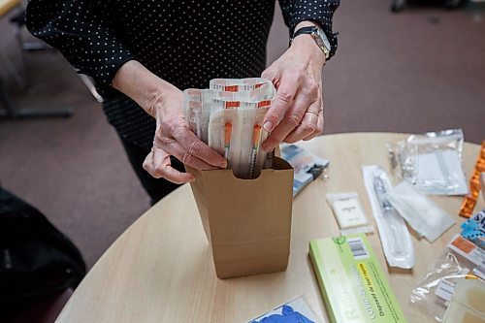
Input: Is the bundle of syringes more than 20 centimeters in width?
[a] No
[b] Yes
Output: [a]
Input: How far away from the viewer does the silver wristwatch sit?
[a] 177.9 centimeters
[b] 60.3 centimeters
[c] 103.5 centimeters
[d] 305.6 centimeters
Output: [c]
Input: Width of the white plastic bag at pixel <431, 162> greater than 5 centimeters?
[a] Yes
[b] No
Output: [a]
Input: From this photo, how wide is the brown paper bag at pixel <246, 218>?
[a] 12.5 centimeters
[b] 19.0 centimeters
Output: [a]
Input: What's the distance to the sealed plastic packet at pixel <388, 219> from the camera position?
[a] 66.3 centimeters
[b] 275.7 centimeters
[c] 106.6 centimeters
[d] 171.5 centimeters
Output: [c]
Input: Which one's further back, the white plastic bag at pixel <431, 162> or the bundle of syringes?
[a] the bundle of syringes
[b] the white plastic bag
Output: [b]
